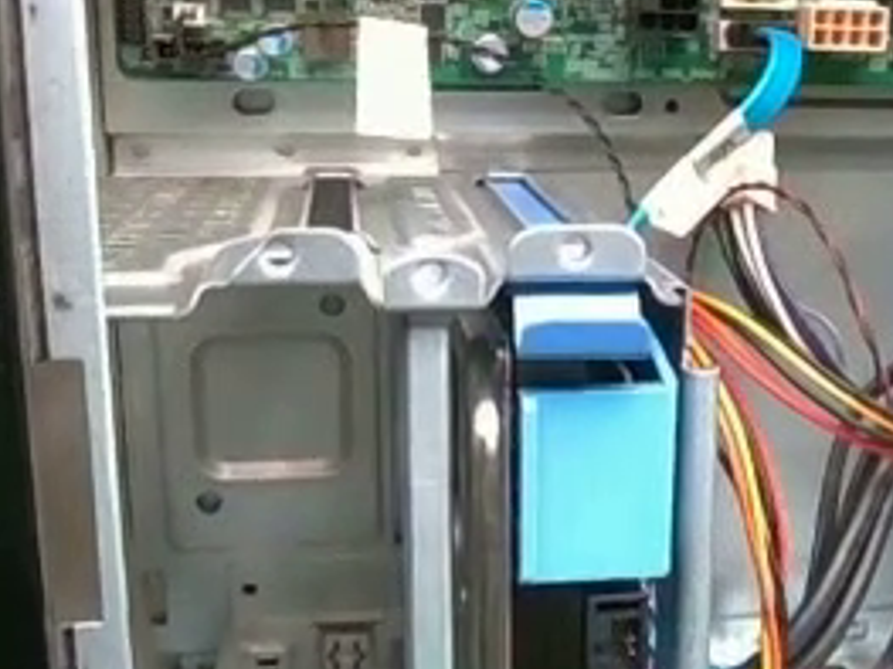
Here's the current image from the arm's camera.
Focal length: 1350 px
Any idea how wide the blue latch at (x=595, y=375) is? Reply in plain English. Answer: 2 cm, roughly.
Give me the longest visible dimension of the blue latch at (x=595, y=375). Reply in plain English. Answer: It measures roughly 4 cm.
